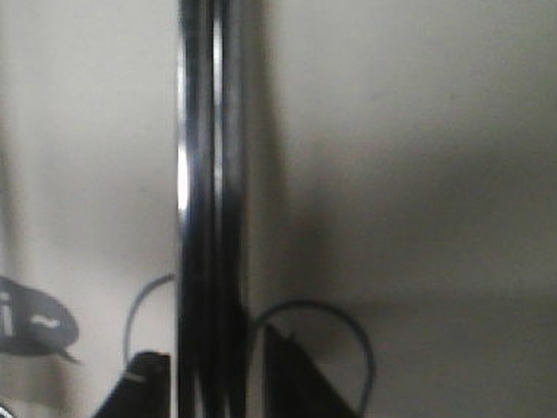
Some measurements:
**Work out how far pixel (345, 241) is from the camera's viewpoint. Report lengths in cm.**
Roughly 12.3 cm.

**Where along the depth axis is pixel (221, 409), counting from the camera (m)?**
Roughly 0.127 m.

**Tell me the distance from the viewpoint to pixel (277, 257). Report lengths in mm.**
Roughly 126 mm.

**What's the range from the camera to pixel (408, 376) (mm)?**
Roughly 129 mm.

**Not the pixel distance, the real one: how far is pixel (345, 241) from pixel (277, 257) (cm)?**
Roughly 1.2 cm.

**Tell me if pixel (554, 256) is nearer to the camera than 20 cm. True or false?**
True.

